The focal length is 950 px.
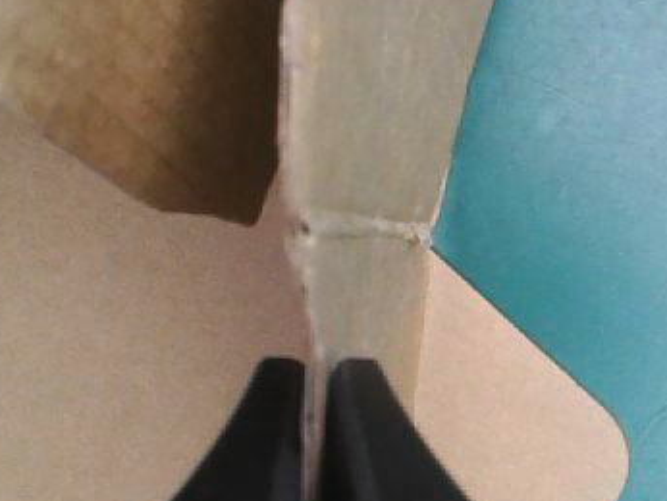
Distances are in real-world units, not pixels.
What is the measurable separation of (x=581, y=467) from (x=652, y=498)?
0.022 metres

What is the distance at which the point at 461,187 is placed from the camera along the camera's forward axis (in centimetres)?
28.6

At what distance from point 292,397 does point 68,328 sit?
22.7cm

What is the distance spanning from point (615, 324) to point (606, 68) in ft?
0.243

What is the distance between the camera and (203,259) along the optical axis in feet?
1.000

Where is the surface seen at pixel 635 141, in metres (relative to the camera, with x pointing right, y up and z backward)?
(0.086, 0.031, -0.275)

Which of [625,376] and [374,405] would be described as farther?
[625,376]

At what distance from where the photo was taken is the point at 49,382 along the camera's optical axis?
1.051 feet

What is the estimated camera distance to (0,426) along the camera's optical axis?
1.068 ft

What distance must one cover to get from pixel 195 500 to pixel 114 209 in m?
0.234

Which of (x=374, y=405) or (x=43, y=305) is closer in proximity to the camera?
(x=374, y=405)

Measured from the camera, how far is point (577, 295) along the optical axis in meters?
0.281

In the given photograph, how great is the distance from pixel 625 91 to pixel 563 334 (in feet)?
0.238

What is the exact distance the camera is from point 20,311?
32.1cm

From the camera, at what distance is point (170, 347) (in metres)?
0.310

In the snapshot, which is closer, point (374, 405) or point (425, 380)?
point (374, 405)

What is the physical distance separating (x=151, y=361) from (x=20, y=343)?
48 millimetres

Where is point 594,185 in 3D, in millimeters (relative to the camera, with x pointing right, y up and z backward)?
(76, 19, -278)

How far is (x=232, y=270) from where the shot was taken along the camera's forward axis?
0.303 m

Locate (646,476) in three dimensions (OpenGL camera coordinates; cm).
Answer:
(8.9, -6.4, -28.1)

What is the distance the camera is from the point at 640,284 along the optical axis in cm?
27.7
